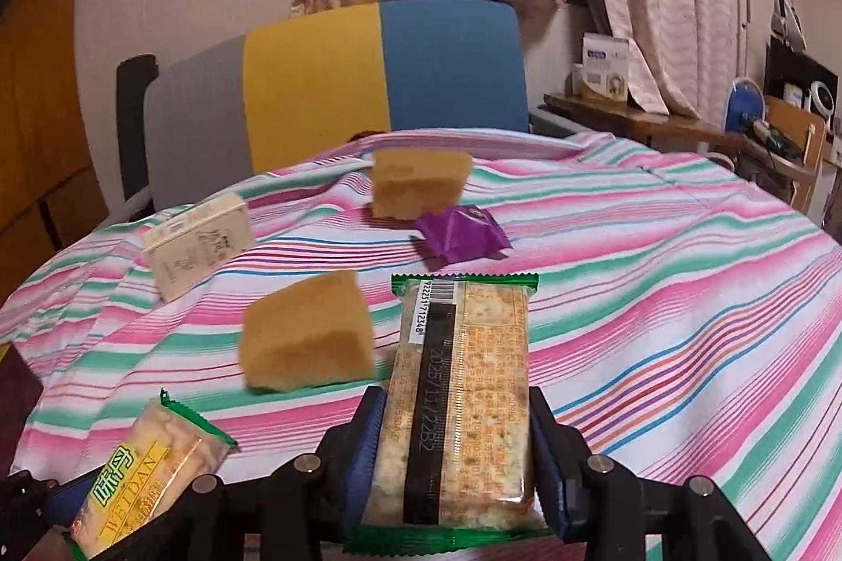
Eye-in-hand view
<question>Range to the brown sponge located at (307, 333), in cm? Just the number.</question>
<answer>15.9</answer>
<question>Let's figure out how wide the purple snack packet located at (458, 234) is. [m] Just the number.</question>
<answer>0.053</answer>
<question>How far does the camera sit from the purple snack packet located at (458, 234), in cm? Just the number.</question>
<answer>23.7</answer>
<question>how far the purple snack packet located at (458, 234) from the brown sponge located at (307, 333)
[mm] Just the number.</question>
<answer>123</answer>
